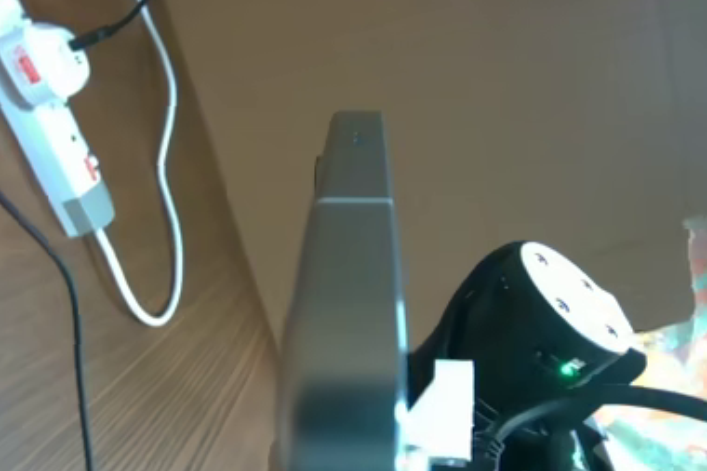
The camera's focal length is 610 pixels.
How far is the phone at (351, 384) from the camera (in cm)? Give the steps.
Real size ≈ 1.2 cm
Opposite edges: (280, 386), (405, 383)
Size in the image = √((405 − 280)² + (386 − 383)²) = 125 px
Distance from the camera = focal length × real size / size in the image = 610 × 1.2 / 125 = 5.9 cm
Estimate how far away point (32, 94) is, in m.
0.41
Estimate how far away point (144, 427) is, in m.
0.53
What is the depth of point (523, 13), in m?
0.77
